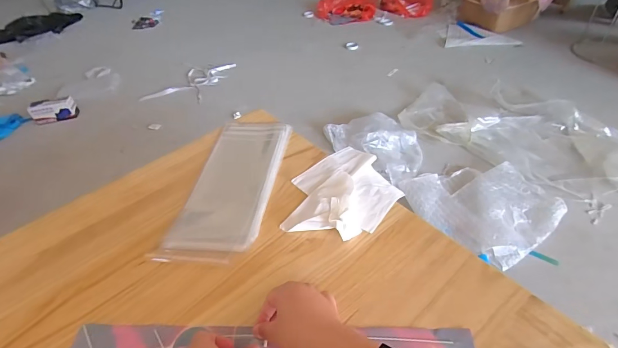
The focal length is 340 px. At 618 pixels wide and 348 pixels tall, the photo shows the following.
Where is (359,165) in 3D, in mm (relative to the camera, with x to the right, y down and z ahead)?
(98, -17, 650)

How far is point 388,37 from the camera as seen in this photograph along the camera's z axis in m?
2.002

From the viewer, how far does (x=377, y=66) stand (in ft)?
6.103

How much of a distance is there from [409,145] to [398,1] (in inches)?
52.51

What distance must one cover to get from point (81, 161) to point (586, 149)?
207.3cm

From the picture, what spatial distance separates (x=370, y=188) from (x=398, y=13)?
1.979m

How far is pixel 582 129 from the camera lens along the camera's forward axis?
1.262m

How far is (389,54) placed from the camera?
1.883 m

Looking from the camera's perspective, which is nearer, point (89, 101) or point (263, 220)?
point (263, 220)

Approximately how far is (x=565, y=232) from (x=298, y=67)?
60.74 inches

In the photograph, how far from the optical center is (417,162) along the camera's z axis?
4.301 feet

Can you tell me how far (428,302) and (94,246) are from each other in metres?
0.544

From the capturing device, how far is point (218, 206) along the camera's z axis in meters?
0.609

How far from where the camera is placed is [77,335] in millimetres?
463

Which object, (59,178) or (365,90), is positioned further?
(365,90)

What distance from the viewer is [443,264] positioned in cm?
49.2

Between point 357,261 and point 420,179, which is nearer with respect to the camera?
point 357,261

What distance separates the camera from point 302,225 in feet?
1.826

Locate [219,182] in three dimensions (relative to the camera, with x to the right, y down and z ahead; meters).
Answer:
(-0.171, 0.017, 0.641)

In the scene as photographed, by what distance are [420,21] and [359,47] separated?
1.555 ft

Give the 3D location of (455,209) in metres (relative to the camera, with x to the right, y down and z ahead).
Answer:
(0.499, 0.122, 1.141)

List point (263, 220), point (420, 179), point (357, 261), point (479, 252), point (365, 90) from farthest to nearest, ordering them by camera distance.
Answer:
point (365, 90) > point (420, 179) > point (479, 252) > point (263, 220) > point (357, 261)

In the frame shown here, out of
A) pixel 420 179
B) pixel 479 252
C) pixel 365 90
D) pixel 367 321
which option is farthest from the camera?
pixel 365 90
